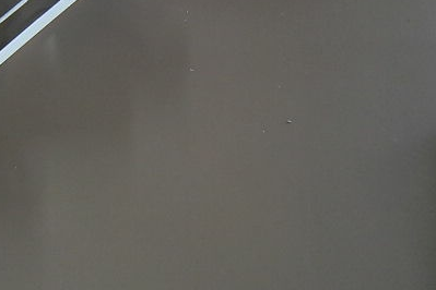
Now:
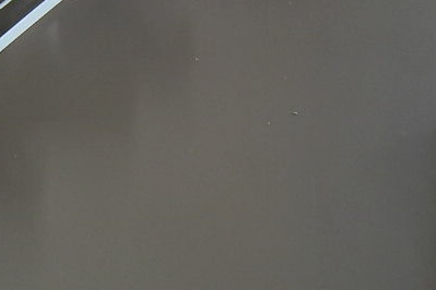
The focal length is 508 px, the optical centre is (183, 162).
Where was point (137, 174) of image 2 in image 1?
[134, 184]
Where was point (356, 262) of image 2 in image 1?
[352, 267]
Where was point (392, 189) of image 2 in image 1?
[386, 194]
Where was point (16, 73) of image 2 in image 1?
[15, 86]
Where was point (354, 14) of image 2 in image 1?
[345, 24]
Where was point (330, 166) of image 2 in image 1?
[324, 173]
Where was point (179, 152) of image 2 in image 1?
[176, 161]
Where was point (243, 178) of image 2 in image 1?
[238, 186]
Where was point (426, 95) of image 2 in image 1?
[417, 101]
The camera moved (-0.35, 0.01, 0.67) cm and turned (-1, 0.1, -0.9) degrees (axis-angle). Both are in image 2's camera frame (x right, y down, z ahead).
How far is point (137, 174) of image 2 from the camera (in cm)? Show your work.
Match in image 1: (134, 184)
Lens distortion: small
Corrected for the turn = (134, 184) rotated by (1, -0.1, 0.9) degrees = (133, 174)
Parallax in x = 133 - 137 = -4 px, too small to triangulate
Depth ≈ 40.1 cm
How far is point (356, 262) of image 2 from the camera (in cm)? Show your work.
Match in image 1: (352, 267)
Lens distortion: small
Corrected for the turn = (352, 267) rotated by (1, -0.1, 0.9) degrees = (349, 260)
Parallax in x = 349 - 356 = -7 px, too small to triangulate
Depth ≈ 37.8 cm
